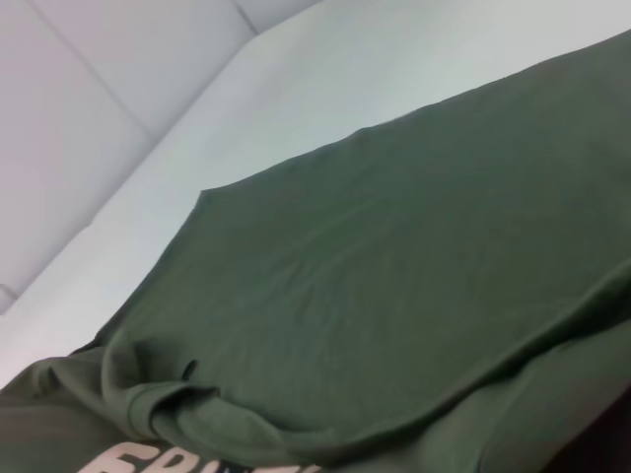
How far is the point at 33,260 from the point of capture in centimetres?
99.1

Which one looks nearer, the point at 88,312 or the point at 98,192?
the point at 88,312

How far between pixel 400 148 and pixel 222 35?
89.2cm

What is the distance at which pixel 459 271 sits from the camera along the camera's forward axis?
0.37m

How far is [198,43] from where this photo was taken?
4.113 feet

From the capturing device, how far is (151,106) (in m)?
1.17

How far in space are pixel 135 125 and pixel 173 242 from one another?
542 mm

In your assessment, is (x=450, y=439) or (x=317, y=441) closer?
(x=450, y=439)

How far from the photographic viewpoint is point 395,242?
427mm

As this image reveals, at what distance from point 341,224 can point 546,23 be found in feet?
0.89

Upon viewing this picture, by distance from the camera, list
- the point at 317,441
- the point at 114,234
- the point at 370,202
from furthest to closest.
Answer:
the point at 114,234 > the point at 370,202 > the point at 317,441

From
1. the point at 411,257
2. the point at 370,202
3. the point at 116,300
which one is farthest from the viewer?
the point at 116,300

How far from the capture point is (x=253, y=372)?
1.356 ft

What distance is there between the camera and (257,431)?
365 mm

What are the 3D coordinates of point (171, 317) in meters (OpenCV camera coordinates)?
(-0.137, 0.072, 0.547)

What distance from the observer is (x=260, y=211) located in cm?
61.6

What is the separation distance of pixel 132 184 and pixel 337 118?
0.49 meters

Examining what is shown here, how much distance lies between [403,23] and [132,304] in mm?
499

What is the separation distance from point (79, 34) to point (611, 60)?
92.4cm

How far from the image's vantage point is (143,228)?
826 millimetres

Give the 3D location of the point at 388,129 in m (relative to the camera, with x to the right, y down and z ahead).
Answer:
(0.065, -0.106, 0.577)

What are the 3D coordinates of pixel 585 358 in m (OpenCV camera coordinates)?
(0.120, 0.054, 0.273)

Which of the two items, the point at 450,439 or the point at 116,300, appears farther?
the point at 116,300
